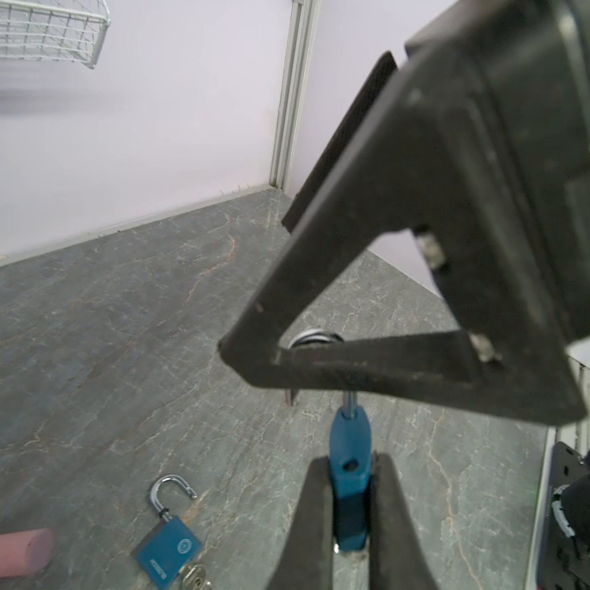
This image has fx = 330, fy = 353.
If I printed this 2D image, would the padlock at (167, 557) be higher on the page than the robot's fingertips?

no

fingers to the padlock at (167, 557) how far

approx 279 millimetres

